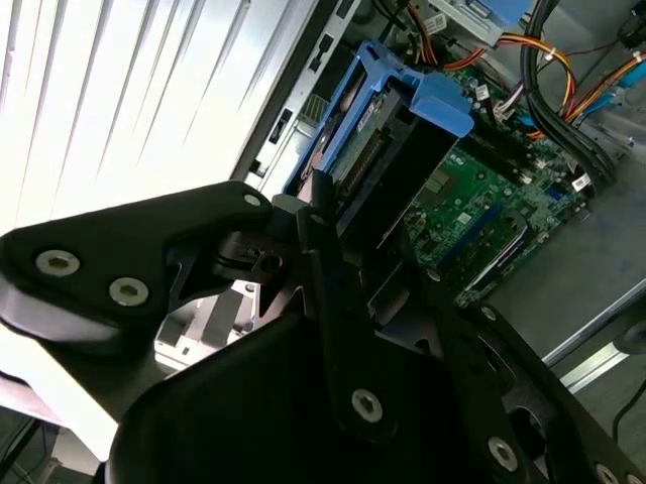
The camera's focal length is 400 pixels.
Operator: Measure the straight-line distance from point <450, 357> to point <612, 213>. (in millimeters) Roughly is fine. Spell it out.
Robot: Four hundred thirty-five millimetres.
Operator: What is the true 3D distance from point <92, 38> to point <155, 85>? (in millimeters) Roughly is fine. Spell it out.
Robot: Seventy-three millimetres.
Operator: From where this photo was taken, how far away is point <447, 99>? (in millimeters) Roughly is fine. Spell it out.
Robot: One hundred nineteen millimetres.
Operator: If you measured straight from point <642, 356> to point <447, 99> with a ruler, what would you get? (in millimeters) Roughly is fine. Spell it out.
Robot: Six hundred eighty-nine millimetres.
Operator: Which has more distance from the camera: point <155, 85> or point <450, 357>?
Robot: Point <155, 85>.
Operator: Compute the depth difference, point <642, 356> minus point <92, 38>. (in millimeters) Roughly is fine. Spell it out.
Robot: One hundred ninety-two millimetres.
